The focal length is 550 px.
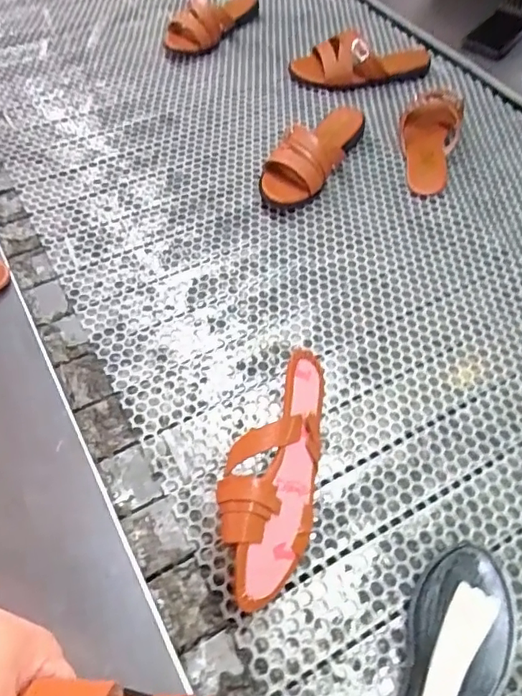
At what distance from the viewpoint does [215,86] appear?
0.953 metres

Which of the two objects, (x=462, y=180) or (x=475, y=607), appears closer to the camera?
(x=475, y=607)

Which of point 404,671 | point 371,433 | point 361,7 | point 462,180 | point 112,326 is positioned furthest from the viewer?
point 361,7

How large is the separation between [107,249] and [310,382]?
35.7 cm

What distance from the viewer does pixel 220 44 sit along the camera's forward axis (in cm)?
102.2

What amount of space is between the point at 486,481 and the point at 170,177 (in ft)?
1.956

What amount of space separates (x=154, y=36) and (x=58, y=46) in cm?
18.9

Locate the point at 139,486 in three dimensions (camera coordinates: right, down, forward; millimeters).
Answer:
(-123, 141, 554)

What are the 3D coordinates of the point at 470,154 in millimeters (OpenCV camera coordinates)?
(322, -298, 846)

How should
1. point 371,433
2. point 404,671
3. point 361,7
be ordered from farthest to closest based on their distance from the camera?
point 361,7
point 371,433
point 404,671

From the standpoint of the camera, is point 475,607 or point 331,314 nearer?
point 475,607

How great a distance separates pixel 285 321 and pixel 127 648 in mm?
382

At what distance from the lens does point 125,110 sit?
2.991 feet

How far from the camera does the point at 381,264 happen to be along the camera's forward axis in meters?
0.724

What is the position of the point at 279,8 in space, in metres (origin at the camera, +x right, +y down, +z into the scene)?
(0.037, -0.693, 1.111)

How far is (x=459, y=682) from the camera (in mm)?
458

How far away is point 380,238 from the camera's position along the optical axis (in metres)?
0.750

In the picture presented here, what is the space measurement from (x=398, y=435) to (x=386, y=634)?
0.193 m

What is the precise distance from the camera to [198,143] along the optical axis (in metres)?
0.860

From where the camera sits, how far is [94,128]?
0.878 metres

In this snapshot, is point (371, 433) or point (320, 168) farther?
point (320, 168)

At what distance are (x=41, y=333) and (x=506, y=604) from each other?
1.842ft

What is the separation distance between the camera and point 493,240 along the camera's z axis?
751 millimetres
